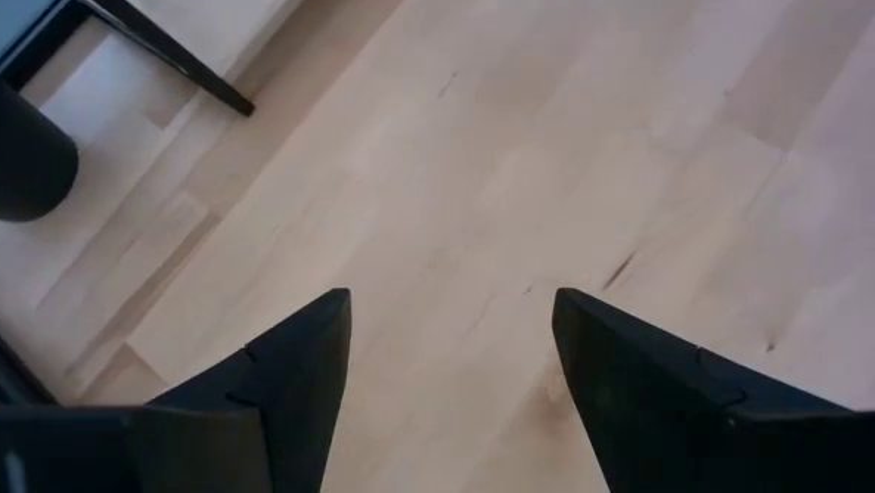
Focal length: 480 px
> Would the gripper still be short of the black pot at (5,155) after advancing 53 centimetres in the direction it points? Write 1 for yes and 0 for no.
0
